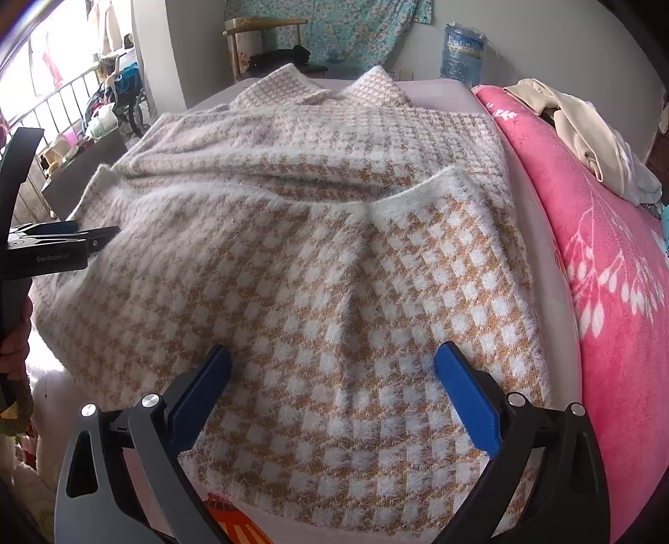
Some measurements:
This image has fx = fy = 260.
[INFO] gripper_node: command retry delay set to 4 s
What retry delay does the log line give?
4 s

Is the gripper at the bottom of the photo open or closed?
The gripper is open.

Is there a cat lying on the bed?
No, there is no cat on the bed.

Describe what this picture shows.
A fuzzy tan-and-white checked knit garment lies spread out on a bed beside a bright pink blanket, with a black gripper with blue pads in front of it and a room in the background.

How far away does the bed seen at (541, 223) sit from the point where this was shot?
15.6 centimetres.

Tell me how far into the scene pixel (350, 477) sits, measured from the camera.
7.9 centimetres.

